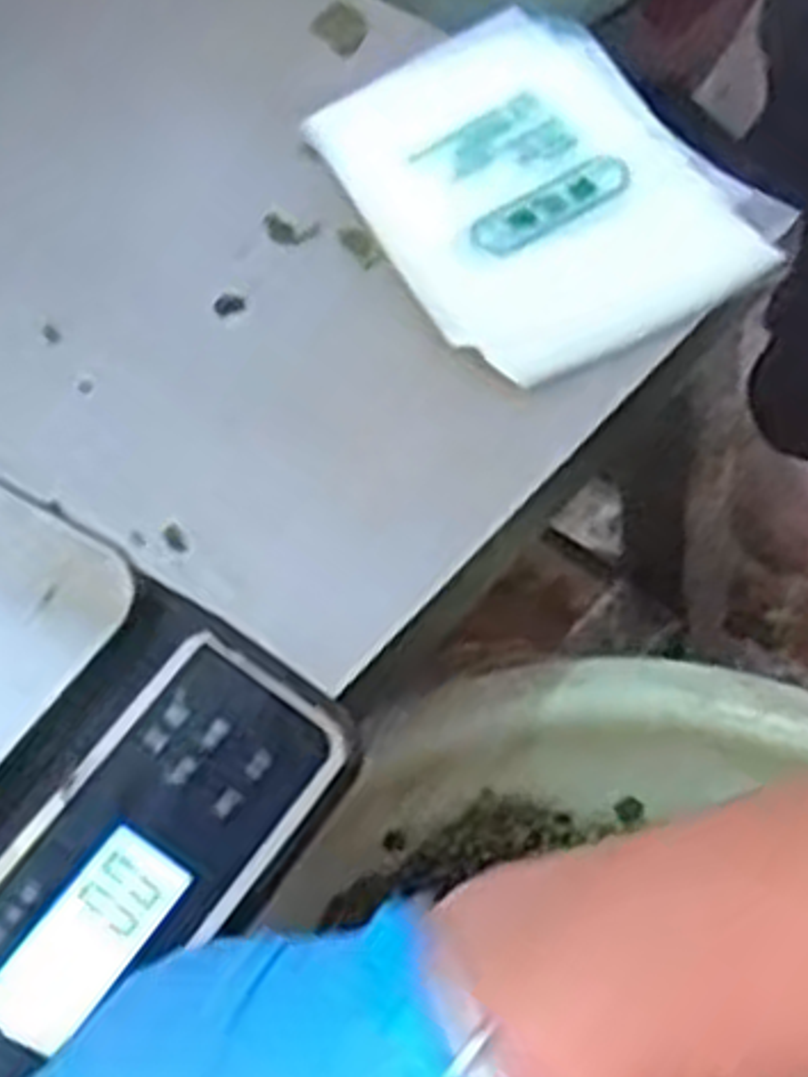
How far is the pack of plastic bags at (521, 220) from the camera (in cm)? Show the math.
Endpoints: (451, 37), (656, 334)
Actual size ≈ 13.5 cm
Apparent size = √((656 − 451)² + (334 − 37)²) = 361 px
Focal length ≈ 1590 px
Depth = focal length × actual size ÷ apparent size = 1590 × 13.5 ÷ 361 = 59.5 cm
